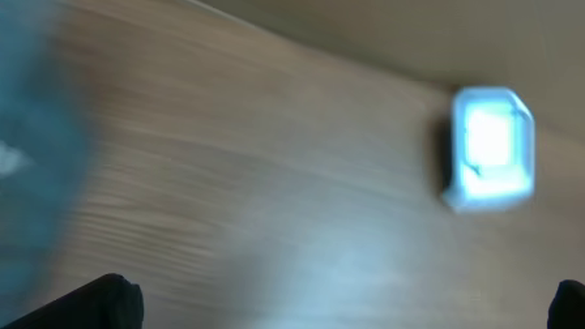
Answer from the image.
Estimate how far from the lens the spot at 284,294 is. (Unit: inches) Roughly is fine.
18
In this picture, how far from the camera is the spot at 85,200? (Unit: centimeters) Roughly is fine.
47
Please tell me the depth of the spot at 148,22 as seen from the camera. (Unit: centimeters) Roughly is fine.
53
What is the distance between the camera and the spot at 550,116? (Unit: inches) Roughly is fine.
22
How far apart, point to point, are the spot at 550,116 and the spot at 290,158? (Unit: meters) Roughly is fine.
0.36
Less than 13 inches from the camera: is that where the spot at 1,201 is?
no
